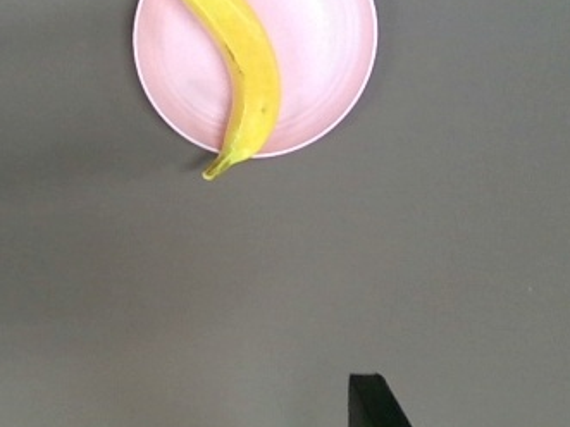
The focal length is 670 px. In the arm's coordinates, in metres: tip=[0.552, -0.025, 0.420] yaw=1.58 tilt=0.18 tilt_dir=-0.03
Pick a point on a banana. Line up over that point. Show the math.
Banana: at (231, 49)
Spot straight below the gripper: (181, 73)
Gap right in the picture ≈ 0.040 m
Gap up in the picture ≈ 0.025 m
Picture right, in the arm's axes = (cos(yaw), sin(yaw)) = (cos(1.58), sin(1.58)) = (-0.009, 1.000)
Picture up, in the arm's axes = (-sin(yaw), cos(yaw)) = (-1.000, -0.009)
Move = gap right * picture right + gap up * picture up = 0.040 * (-0.009, 1.000) + 0.025 * (-1.000, -0.009) = (-0.025, 0.040) m
Target = tip + move = (0.552, -0.025) + (-0.025, 0.040) = (0.527, 0.015) m
Distance to move = sqrt((-0.025)^2 + 0.040^2) = 0.047 m
Lined up before moving (within 0.02 m)? 0.047 >= 0.02, so no
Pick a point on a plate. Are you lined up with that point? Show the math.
Plate: at (321, 12)
Spot straight below the gripper: (181, 73)
Gap right in the picture ≈ 0.115 m
Gap up in the picture ≈ 0.048 m
Picture right, in the arm's axes = (cos(yaw), sin(yaw)) = (cos(1.58), sin(1.58)) = (-0.009, 1.000)
Picture up, in the arm's axes = (-sin(yaw), cos(yaw)) = (-1.000, -0.009)
Move = gap right * picture right + gap up * picture up = 0.115 * (-0.009, 1.000) + 0.048 * (-1.000, -0.009) = (-0.049, 0.115) m
Target = tip + move = (0.552, -0.025) + (-0.049, 0.115) = (0.503, 0.090) m
Distance to move = sqrt((-0.049)^2 + 0.115^2) = 0.125 m
Lined up (within 0.02 m)? 0.125 >= 0.02, so no
